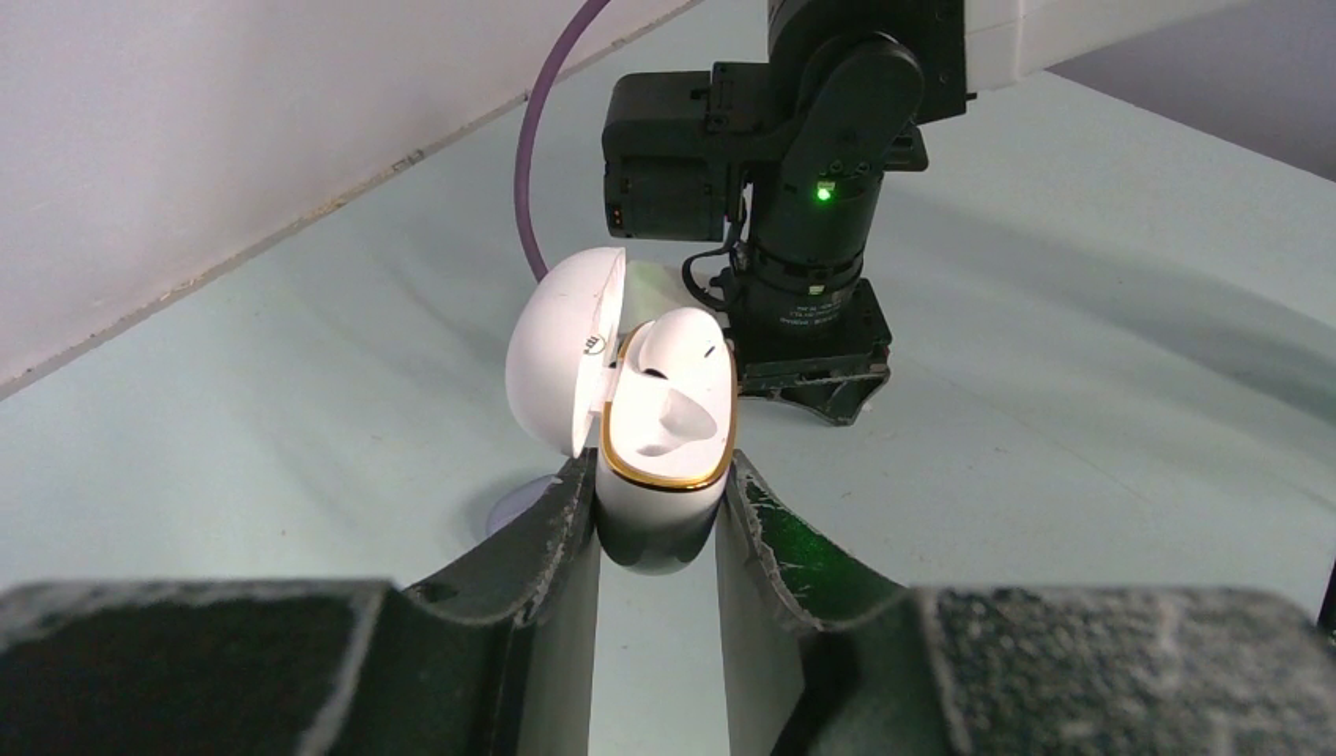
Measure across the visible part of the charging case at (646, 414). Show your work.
Real size ≈ 4.9 cm
Edges: (550, 273), (713, 512)
Size in the image = sqrt((713 - 550)^2 + (512 - 273)^2) = 289 px
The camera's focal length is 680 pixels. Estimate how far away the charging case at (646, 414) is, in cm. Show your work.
Distance from the camera = focal length * real size / size in the image = 680 * 4.9 / 289 = 11.5 cm
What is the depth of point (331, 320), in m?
0.49
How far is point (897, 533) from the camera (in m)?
0.41
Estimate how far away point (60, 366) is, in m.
0.47
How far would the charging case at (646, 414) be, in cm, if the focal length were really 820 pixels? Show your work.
Distance from the camera = focal length * real size / size in the image = 820 * 4.9 / 289 = 13.9 cm
